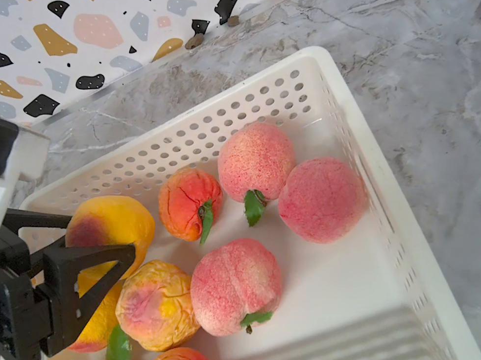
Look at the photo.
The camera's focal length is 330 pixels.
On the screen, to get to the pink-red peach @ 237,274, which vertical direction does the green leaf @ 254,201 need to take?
down

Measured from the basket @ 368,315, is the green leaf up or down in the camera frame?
up

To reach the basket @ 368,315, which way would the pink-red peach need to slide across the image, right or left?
right

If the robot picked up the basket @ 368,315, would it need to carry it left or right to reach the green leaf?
left

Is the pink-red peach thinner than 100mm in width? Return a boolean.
true

